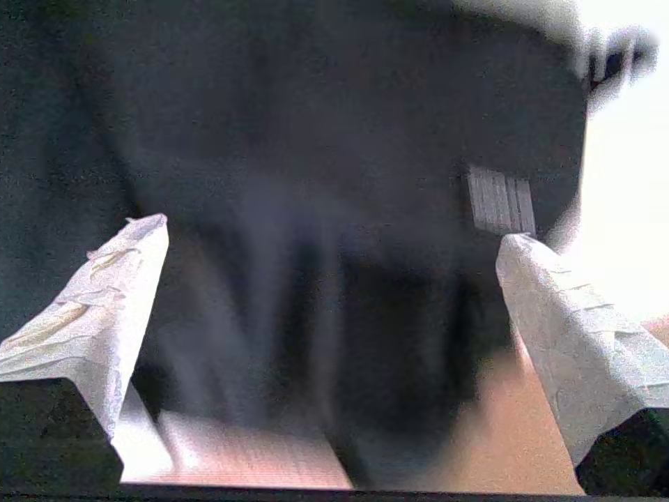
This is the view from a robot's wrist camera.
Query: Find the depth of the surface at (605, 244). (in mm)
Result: 425 mm
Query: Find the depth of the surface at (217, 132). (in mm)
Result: 240 mm
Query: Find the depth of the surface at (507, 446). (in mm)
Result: 492 mm
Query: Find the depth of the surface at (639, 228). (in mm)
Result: 439 mm
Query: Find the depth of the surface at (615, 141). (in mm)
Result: 417 mm
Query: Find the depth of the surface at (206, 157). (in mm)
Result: 241 mm
